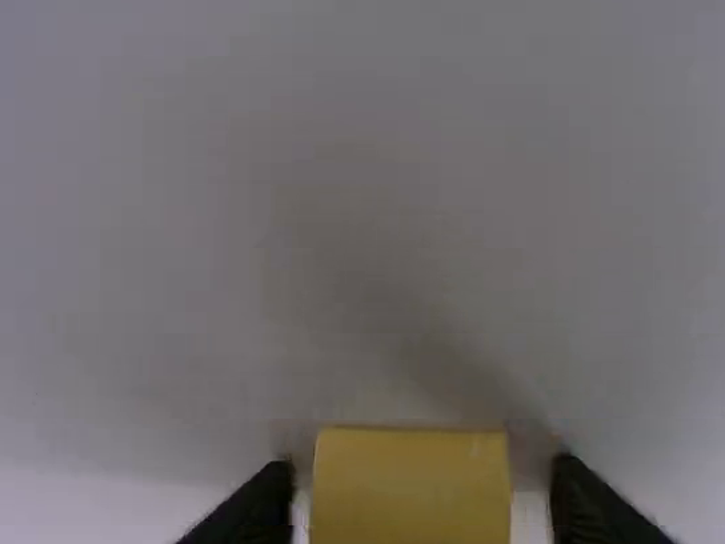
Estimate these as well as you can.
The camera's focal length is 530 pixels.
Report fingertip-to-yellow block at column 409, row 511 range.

I'd put it at 18 mm.

